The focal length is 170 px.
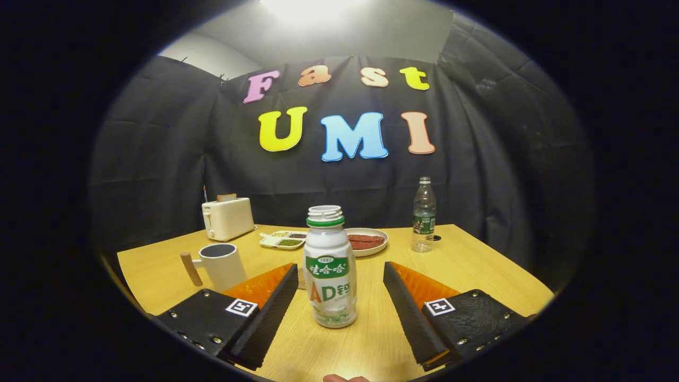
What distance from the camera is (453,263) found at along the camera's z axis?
1.060 feet

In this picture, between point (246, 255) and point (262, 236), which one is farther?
point (262, 236)

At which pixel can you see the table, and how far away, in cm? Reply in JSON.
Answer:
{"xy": [477, 265], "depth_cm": 27.9}

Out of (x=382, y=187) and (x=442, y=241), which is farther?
(x=382, y=187)

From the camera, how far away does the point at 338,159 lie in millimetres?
862

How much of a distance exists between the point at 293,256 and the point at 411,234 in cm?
42.2

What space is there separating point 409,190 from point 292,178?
2.002 ft

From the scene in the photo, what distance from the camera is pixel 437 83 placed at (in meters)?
0.75

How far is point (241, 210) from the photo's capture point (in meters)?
0.66

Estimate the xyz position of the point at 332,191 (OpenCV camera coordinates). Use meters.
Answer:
(-0.053, -0.034, 0.874)

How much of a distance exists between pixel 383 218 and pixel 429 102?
826mm

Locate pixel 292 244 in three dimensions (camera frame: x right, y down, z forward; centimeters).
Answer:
(-15.7, 16.6, 50.0)

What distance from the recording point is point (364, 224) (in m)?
0.87

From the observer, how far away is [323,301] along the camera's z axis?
16.5 cm

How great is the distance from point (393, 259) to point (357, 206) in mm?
483

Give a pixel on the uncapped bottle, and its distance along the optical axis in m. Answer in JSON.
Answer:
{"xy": [329, 268], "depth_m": 0.160}

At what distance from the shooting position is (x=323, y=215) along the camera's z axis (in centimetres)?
16.6

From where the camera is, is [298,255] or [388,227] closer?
[298,255]

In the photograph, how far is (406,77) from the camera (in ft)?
2.60
